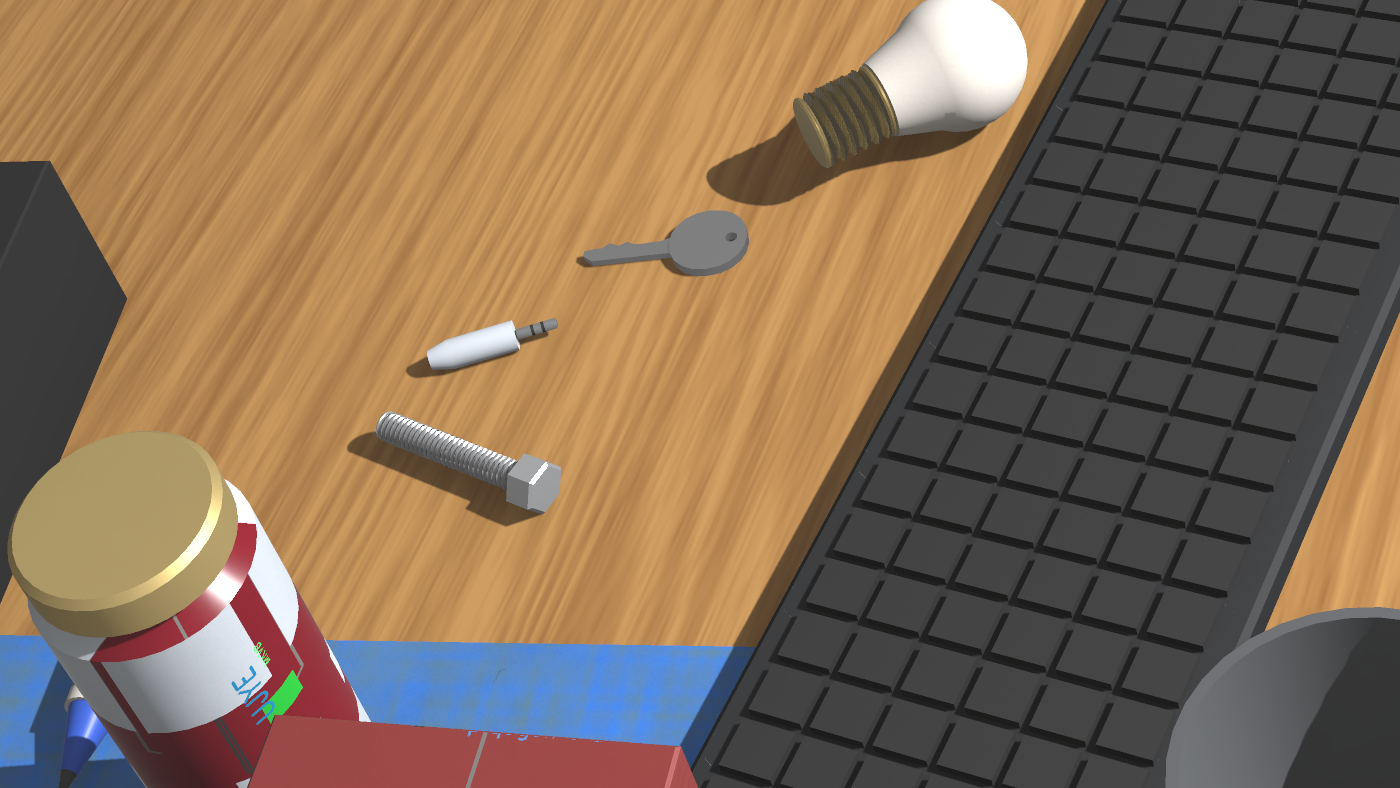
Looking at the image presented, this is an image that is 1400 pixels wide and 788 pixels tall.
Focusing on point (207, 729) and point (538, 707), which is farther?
point (538, 707)

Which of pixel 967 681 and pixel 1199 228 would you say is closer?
pixel 967 681

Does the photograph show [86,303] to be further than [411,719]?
Yes

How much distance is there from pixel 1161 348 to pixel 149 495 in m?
0.304

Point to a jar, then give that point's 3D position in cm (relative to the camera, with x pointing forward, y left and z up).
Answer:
(171,609), at (67.4, 12.8, -5.2)

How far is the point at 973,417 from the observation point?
81.8 centimetres

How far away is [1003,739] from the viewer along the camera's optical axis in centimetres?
74.3

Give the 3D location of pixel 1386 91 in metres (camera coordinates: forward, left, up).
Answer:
(0.869, -0.214, 0.094)

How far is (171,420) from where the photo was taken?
3.005 ft

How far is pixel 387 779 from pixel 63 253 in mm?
394

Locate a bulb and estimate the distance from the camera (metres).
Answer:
[921, 80], 0.891 metres

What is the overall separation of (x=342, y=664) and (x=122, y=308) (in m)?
0.187

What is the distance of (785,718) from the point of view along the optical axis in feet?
2.503

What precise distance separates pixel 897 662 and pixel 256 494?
9.16 inches

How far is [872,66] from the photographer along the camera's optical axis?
2.945 feet

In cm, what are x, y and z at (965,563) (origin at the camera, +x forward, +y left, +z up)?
(78.3, -7.5, -4.8)

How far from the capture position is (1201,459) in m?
0.788

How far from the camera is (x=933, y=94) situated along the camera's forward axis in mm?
892

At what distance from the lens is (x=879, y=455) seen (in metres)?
0.820
